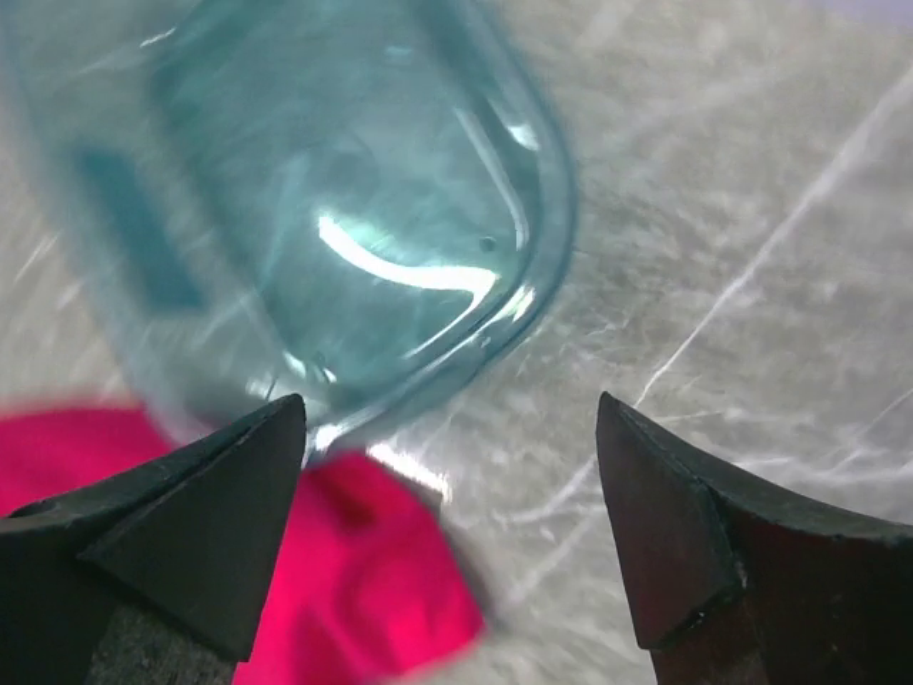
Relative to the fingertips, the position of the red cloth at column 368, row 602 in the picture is lower.
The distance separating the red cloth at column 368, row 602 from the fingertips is 19.4 centimetres.
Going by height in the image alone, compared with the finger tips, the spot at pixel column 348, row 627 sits lower.
